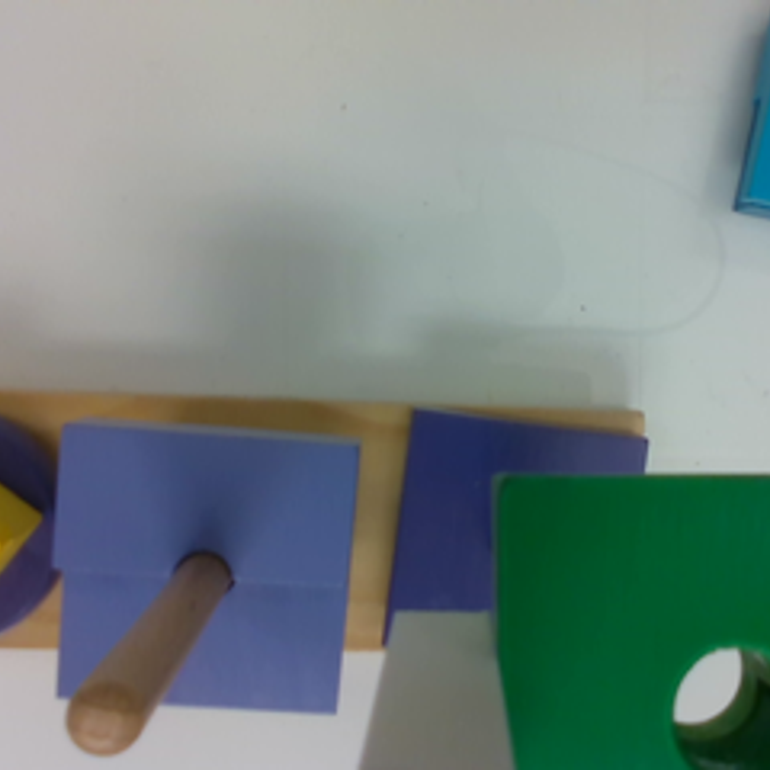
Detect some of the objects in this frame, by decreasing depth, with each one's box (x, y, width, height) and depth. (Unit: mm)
purple square block: [388, 411, 260, 215], 322 mm
purple square block: [55, 420, 304, 292], 260 mm

